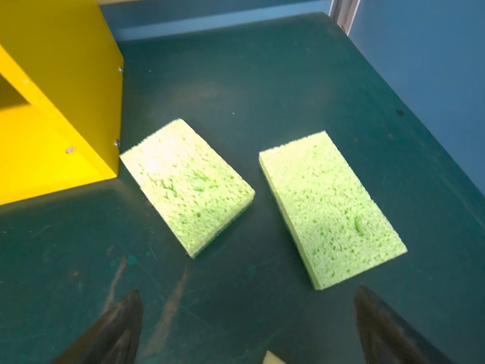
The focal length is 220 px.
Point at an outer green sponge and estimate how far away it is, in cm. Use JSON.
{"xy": [344, 235], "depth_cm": 16.7}
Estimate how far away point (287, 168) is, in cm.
19.8
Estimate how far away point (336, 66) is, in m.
0.312
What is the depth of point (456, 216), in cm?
19.7
